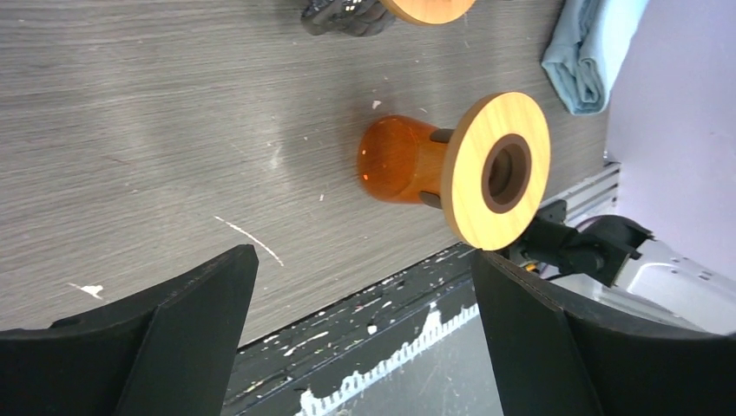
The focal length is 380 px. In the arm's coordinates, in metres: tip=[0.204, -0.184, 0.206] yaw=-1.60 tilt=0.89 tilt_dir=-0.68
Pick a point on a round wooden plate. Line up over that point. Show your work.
Round wooden plate: at (496, 134)
Spot straight below the gripper: (221, 192)
Gap right in the image ≈ 0.151 m
Gap up in the image ≈ 0.046 m
Image right, in the arm's axes = (cos(yaw), sin(yaw)) = (cos(-1.60), sin(-1.60)) = (-0.029, -1.000)
Image up, in the arm's axes = (-sin(yaw), cos(yaw)) = (1.000, -0.029)
Move = gap right × image right + gap up × image up = 0.151 × (-0.029, -1.000) + 0.046 × (1.000, -0.029) = (0.042, -0.152) m
New position = tip + move = (0.204, -0.184) + (0.042, -0.152) = (0.246, -0.336) m
Distance to move = √(0.042² + (-0.152)²) = 0.158 m
Lined up already (within 0.02 m)? 0.158 ≥ 0.02, so no
